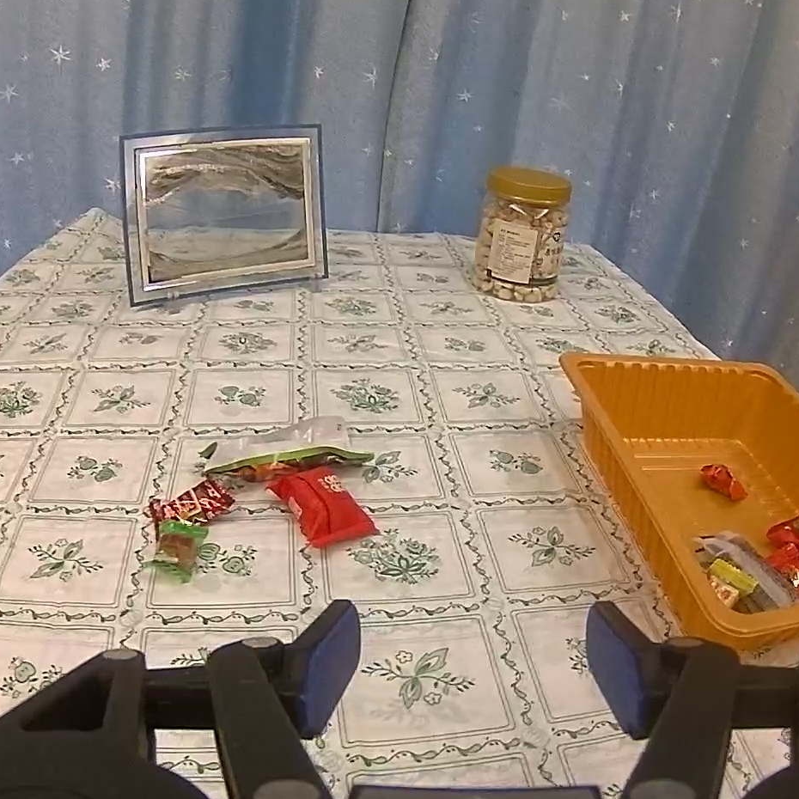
Relative to the gold lid at <518, 183>, the orange tray at <656, 420> is on the right in the image.
To reach the red packet at <327, 513>, the gold lid at <518, 183> would have to move horizontally in the image, toward the left.
the depth move for the gold lid at <518, 183> to reach the red packet at <327, 513>, relative to the camera, is closer
Vertical direction of the orange tray at <656, 420> from the gold lid at <518, 183> in the frame: down
Looking at the image, the red packet at <327, 513> is positioned relative to the gold lid at <518, 183> in this vertical direction: down.
